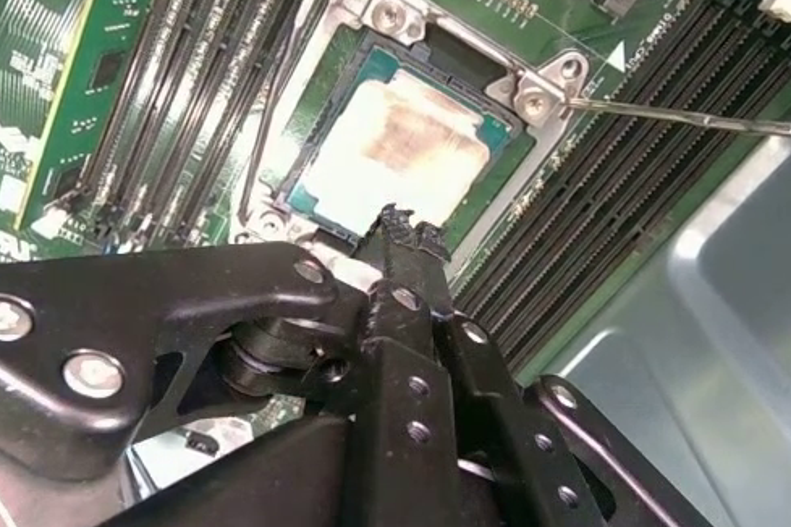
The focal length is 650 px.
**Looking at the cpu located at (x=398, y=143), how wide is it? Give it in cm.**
4.4

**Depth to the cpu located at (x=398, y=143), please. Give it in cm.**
18.0

